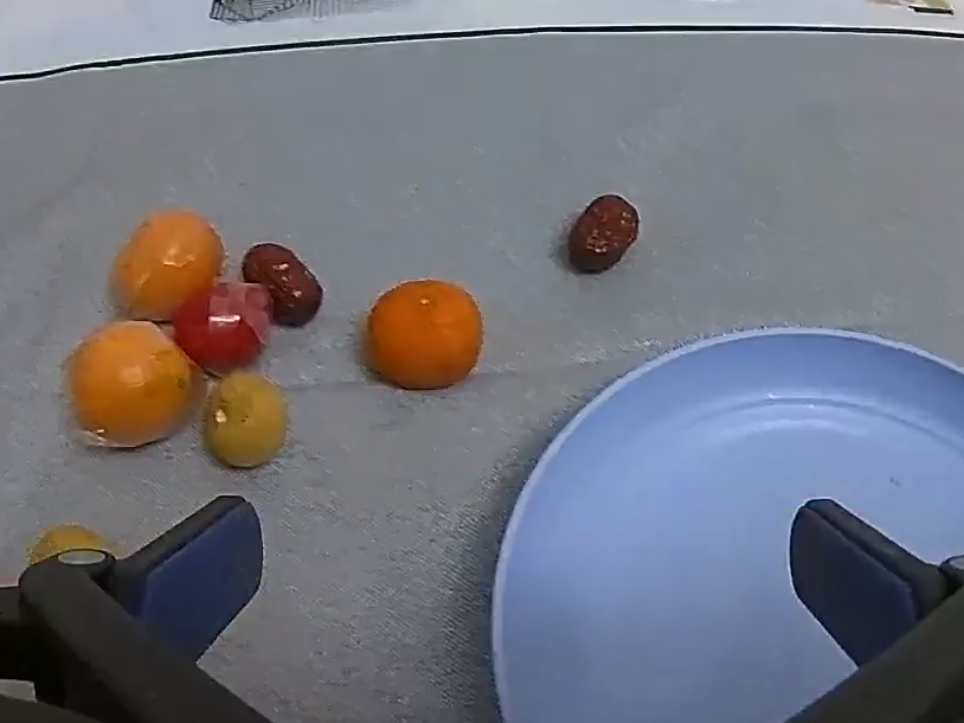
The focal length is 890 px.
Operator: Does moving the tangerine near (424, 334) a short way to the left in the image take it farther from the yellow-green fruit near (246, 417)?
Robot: No.
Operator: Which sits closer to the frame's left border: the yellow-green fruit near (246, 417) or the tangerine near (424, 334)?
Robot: The yellow-green fruit.
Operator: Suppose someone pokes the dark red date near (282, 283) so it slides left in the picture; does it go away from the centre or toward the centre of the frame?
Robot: Away from the centre.
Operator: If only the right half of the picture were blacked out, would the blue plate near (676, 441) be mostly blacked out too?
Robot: Yes.
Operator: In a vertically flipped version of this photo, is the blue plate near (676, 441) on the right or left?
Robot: Right.
